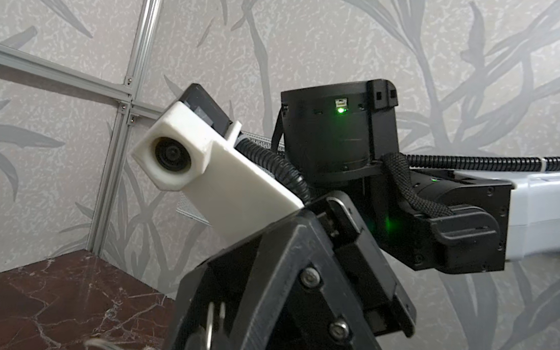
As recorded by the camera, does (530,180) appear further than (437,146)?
No

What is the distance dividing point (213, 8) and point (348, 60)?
0.33 meters

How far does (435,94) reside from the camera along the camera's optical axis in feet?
2.24

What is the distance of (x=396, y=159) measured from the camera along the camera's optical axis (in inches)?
9.81

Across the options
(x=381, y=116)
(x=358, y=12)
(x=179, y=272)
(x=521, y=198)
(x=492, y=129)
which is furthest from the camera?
(x=179, y=272)

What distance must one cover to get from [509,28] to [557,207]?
1.602 feet

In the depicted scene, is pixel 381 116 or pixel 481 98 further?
pixel 481 98

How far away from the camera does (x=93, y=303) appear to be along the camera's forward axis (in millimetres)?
607

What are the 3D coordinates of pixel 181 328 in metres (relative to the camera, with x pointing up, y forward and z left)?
(-0.063, 0.148, 0.044)

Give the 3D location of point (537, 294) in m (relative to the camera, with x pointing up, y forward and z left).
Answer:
(-0.175, 0.656, -0.395)

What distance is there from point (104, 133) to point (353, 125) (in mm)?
733

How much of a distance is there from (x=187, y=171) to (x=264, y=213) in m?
0.04

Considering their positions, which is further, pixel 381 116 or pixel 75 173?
pixel 75 173

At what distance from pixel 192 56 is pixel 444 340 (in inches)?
28.68

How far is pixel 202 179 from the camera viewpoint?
17.4 centimetres

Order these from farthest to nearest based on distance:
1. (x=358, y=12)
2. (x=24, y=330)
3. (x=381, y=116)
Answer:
(x=358, y=12) > (x=24, y=330) > (x=381, y=116)

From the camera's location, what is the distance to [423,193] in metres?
0.26

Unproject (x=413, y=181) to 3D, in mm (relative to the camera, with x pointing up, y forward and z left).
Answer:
(-4, 275, -92)

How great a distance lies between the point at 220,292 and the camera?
0.18 meters

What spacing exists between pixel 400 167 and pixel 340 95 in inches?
2.46

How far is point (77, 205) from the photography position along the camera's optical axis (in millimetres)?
758

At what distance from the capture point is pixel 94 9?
0.65 m

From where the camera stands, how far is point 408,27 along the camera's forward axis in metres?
0.69
